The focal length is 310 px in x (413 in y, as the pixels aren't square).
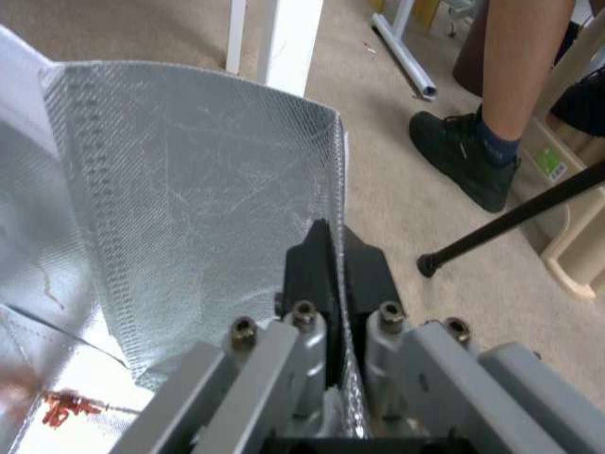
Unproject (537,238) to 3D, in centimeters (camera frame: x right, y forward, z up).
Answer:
(52.1, 68.4, -1.3)

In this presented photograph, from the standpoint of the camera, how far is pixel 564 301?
593 millimetres

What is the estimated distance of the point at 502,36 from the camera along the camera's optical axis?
58.4cm

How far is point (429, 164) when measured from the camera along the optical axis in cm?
74.5

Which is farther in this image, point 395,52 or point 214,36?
point 395,52

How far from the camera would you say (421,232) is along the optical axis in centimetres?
57.0

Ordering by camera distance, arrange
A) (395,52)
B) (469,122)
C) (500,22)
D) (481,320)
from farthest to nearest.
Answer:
(395,52)
(469,122)
(500,22)
(481,320)

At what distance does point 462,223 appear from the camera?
0.629 metres

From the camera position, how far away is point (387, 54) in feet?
3.768

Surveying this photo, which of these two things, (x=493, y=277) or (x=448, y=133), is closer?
(x=493, y=277)

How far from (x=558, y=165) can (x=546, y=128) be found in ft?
0.243

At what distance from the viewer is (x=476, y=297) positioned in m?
0.514

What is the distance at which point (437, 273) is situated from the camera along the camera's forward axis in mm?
519

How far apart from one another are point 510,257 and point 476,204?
0.395 feet

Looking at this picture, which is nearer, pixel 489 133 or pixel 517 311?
pixel 517 311

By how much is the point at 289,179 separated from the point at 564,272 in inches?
28.35

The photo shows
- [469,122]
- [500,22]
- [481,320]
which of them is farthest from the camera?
[469,122]

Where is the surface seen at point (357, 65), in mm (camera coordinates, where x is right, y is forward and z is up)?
(169, 989, 399)

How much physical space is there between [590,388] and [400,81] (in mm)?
797

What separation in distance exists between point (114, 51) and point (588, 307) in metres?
1.040

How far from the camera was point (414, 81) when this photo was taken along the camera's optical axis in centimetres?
102.4

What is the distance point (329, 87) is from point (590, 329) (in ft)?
2.226

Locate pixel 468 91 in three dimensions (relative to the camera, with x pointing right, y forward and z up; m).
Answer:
(0.661, 1.236, 0.421)
